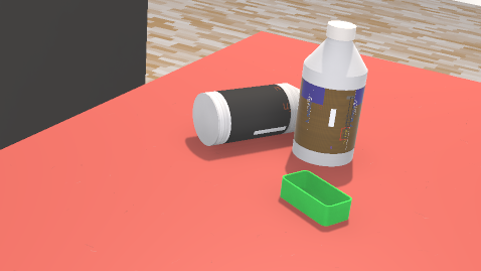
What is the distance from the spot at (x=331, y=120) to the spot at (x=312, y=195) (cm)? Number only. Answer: 9.3
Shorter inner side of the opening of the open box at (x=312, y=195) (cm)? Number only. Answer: 3.1
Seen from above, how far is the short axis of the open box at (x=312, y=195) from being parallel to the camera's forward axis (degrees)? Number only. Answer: 54
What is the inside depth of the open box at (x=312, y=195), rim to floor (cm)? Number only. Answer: 1.9
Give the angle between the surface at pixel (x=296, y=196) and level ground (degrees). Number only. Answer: 90
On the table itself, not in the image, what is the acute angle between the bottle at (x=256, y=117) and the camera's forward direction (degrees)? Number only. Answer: 56
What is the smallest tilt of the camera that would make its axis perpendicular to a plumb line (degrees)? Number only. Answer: 23
